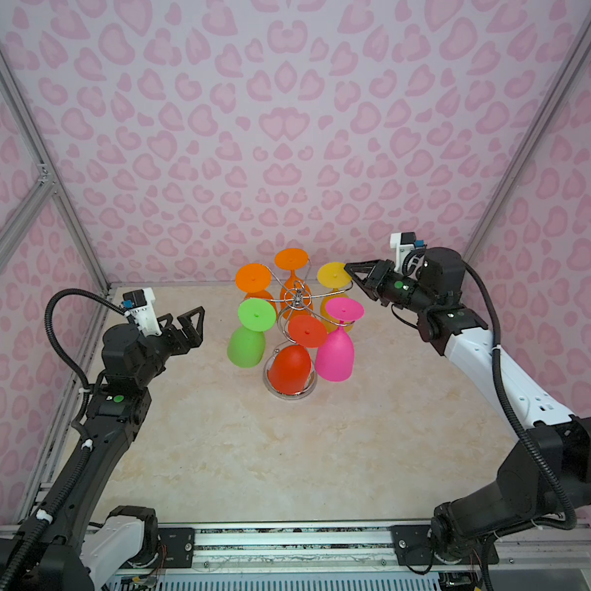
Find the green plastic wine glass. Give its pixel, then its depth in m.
(256, 316), 0.712 m
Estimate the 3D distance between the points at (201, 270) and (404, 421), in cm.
75.7
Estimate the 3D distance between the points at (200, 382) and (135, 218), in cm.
50.8
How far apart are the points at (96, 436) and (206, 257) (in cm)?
75.9
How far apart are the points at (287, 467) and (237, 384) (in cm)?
25.0
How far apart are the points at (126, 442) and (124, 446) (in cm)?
0.7
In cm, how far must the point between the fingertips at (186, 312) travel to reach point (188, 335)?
9.7
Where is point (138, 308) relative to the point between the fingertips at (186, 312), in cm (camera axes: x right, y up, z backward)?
-6.2, 0.7, 11.8
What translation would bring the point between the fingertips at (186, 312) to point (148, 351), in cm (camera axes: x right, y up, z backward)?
-4.2, -7.0, 12.0
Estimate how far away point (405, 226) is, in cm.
110.7
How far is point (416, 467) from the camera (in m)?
0.855
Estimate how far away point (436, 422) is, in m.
0.929
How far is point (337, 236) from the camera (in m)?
1.136
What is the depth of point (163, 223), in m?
1.087
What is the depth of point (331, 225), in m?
1.099
